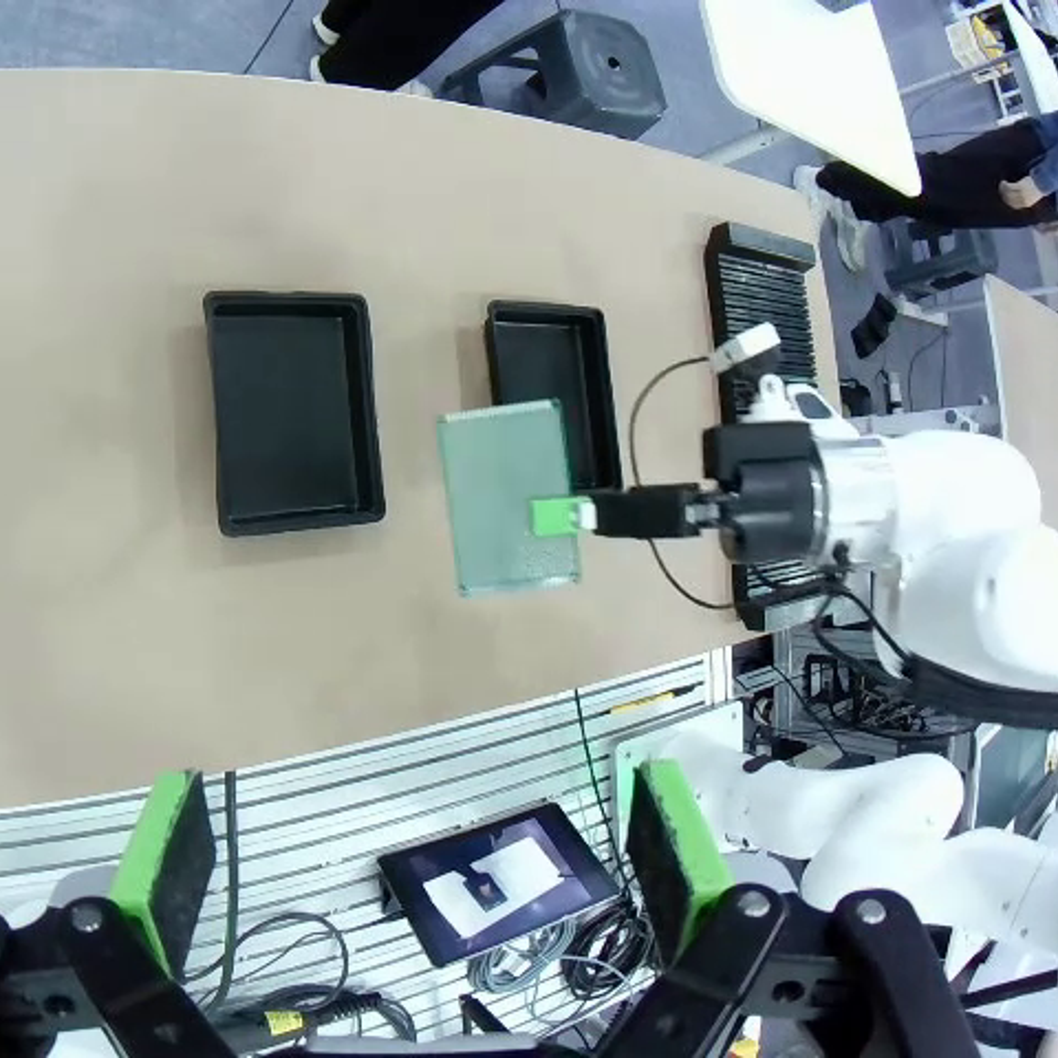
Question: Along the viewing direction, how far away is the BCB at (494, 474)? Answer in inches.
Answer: Roughly 20.2 in.

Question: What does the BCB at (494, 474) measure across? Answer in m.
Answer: 0.080 m wide.

